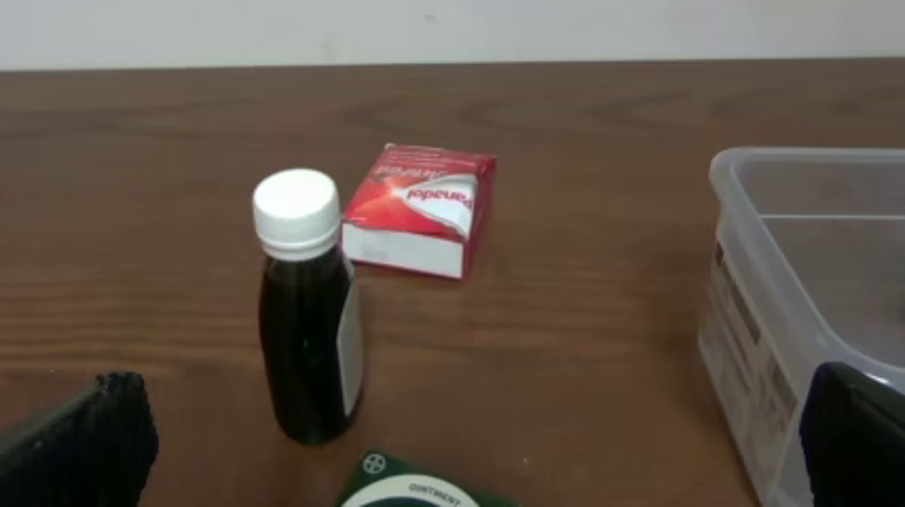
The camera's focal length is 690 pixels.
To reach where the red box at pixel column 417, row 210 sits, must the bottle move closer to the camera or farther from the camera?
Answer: Farther
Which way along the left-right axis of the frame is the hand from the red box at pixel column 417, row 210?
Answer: Right
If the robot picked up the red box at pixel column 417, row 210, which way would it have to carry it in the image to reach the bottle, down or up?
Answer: Down
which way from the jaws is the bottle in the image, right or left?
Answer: Left
